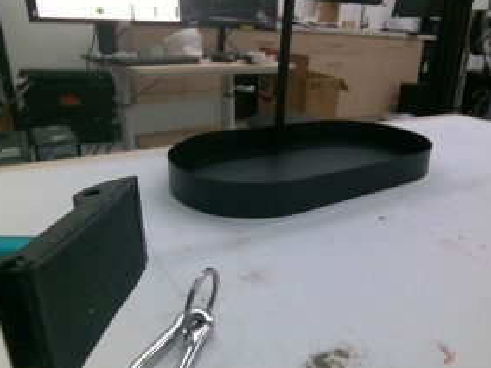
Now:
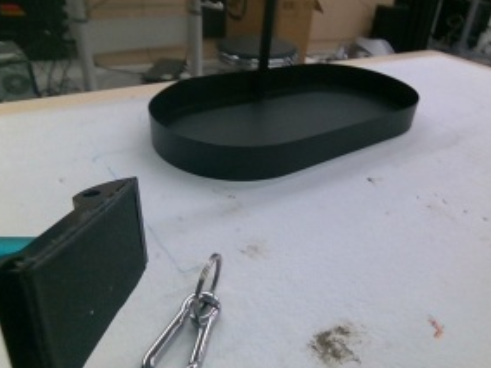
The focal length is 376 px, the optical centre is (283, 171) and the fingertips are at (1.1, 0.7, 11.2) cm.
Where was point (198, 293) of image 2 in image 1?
[189, 307]
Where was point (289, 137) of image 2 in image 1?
[299, 176]
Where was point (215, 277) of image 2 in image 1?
[211, 296]
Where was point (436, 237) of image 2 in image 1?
[450, 269]
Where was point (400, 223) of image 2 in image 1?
[411, 256]
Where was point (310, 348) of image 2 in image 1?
out of view
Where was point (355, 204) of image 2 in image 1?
[364, 239]
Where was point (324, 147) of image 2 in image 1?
[335, 189]
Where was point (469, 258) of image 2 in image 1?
[486, 289]
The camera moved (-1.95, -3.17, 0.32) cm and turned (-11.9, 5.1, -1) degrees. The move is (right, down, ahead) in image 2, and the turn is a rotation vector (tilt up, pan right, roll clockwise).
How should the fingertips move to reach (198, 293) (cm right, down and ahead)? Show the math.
Match in image 1: (189, 307)
Lens distortion: small
With the camera's turn undone = (189, 307) rotated by (11.9, -5.1, 1) degrees = (157, 224)
Disparity in y = 224 − 293 = -69 px
Pixels from centre = 224 − 171 = 53 px
Depth = (focal length × move down − pixels from centre × move ahead) ÷ disparity = (376 × (-3.17) − 53 × 0.32) ÷ (-69) = (-1191.92 − 16.96) ÷ (-69) = -1208.88 ÷ (-69) = 17.5 cm
Right of the camera = (x − centre x) × depth ÷ focal length = (198 − 283) × 17.5 ÷ 376 = -4.0 cm
Down from the camera = (y − centre y) × depth ÷ focal length = (293 − 171) × 17.5 ÷ 376 = 5.7 cm
Offset = (right, down, depth) − fingertips = (-4.0, 5.7, 17.5) − (1.1, 0.7, 11.2) = (-5.1, 5.0, 6.3) cm
Between the fingers? no
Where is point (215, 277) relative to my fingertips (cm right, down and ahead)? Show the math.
Match in image 1: (211, 296)
Lens distortion: small
With the camera's turn undone = (211, 296) rotated by (11.9, -5.1, 1) degrees = (178, 214)
Disparity in y = 214 − 277 = -63 px
Pixels from centre = 214 − 171 = 43 px
Depth = (focal length × move down − pixels from centre × move ahead) ÷ disparity = (376 × (-3.17) − 43 × 0.32) ÷ (-63) = (-1191.92 − 13.76) ÷ (-63) = -1205.68 ÷ (-63) = 19.1 cm
Right of the camera = (x − centre x) × depth ÷ focal length = (215 − 283) × 19.1 ÷ 376 = -3.5 cm
Down from the camera = (y − centre y) × depth ÷ focal length = (277 − 171) × 19.1 ÷ 376 = 5.4 cm
Offset = (right, down, depth) − fingertips = (-3.5, 5.4, 19.1) − (1.1, 0.7, 11.2) = (-4.6, 4.7, 7.9) cm
Between the fingers? no
